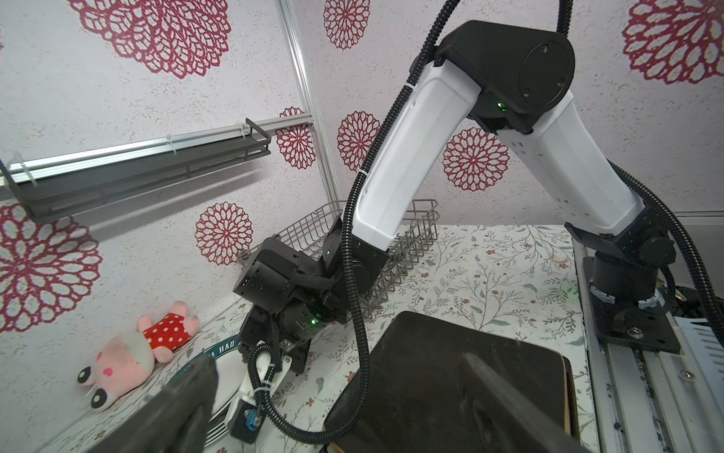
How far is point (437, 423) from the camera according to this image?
10.20 inches

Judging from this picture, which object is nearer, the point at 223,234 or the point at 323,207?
the point at 223,234

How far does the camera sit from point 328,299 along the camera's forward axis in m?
0.279

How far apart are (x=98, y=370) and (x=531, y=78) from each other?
77.8 cm

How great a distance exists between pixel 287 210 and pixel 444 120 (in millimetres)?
716

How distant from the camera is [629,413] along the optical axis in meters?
0.267

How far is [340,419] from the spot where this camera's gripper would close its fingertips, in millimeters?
246

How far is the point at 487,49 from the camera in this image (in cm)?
23.1

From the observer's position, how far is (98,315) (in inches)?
20.76

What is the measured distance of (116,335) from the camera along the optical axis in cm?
54.8

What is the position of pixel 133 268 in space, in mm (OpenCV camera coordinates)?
(-468, 93, 573)

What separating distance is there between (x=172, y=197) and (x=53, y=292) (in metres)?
0.271

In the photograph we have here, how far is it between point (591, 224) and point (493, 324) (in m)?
0.192

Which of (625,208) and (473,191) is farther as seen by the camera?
(473,191)

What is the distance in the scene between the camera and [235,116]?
29.49 inches

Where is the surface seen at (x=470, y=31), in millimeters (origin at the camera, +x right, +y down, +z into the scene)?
(117, -162, 227)

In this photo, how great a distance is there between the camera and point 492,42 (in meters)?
0.230

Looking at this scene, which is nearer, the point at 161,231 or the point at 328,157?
the point at 161,231

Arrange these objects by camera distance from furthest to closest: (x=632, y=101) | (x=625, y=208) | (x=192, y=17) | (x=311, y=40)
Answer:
(x=311, y=40) > (x=192, y=17) > (x=632, y=101) > (x=625, y=208)

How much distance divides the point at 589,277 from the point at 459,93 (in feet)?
1.381

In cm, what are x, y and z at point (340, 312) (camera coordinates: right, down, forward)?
(-0.1, 9.7, 29.8)

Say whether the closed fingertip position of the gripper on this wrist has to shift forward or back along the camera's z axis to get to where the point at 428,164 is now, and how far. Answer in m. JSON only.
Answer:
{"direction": "forward", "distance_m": 0.174}

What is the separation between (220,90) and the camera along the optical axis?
716mm

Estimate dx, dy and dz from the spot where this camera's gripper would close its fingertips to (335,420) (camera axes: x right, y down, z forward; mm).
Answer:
(-5, 157, 192)

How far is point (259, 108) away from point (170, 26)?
26.9 cm

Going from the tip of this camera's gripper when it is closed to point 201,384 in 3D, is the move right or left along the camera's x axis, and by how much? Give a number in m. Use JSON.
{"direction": "left", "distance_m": 0.044}

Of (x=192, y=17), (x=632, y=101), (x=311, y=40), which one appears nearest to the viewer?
(x=632, y=101)
